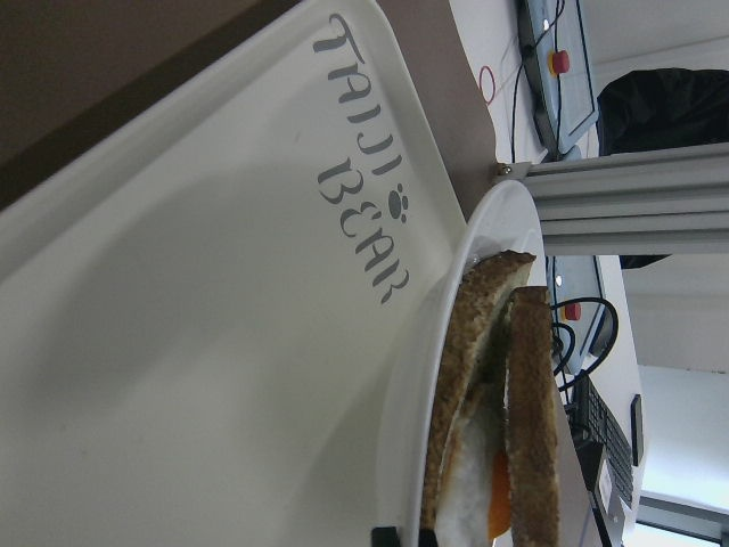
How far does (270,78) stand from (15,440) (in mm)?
157

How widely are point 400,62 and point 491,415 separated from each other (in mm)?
187

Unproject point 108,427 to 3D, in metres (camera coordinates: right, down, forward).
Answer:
(-0.080, 0.048, 0.166)

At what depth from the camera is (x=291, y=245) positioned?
228 mm

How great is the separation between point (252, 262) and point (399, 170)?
0.117 metres

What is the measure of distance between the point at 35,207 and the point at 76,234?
1.5 cm

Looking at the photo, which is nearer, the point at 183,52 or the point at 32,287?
the point at 32,287

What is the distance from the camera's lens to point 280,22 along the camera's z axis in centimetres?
21.8

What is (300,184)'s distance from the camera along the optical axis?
23.2cm

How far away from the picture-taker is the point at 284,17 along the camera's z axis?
219 mm

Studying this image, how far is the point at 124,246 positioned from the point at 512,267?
5.95 inches

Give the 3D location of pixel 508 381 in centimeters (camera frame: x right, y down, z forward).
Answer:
(5.4, 4.0, 19.9)

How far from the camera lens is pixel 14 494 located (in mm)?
144

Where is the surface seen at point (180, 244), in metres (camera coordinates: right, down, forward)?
(-0.065, -0.011, 0.186)

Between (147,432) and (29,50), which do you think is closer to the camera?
(29,50)

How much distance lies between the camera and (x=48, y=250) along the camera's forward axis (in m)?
0.152

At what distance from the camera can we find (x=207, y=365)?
195mm

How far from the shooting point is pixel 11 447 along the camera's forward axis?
14.4 cm

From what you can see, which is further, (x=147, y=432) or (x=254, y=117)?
(x=254, y=117)

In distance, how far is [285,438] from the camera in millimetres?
226

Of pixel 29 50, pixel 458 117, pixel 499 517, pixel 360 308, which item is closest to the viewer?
pixel 29 50

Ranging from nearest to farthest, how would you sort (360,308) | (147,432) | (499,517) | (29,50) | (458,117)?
(29,50) < (147,432) < (499,517) < (360,308) < (458,117)

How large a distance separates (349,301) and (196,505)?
112 millimetres
